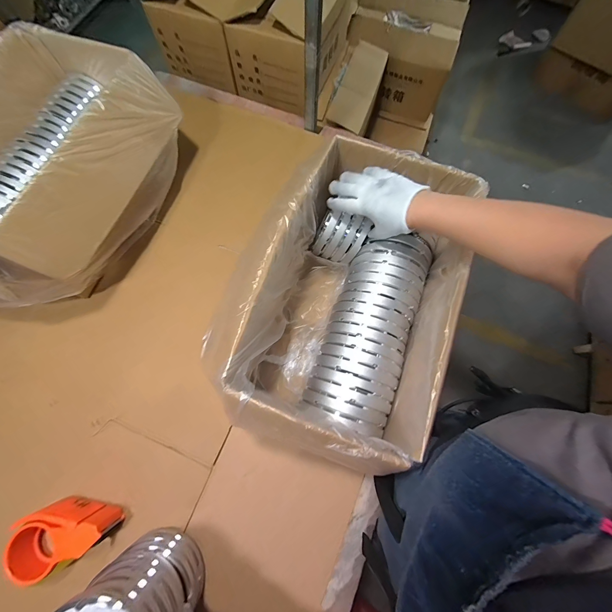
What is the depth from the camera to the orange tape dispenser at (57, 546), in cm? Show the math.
Edge pixels: (6, 575), (122, 506)
Physical size parallel to the image plane ~ 21.1 cm
Size in pixels = sqrt((122 - 6)**2 + (575 - 506)**2) = 135 px
Focal length ~ 280 px
Depth = focal length * physical size / size in pixels = 280 * 21.1 / 135 = 43.8 cm
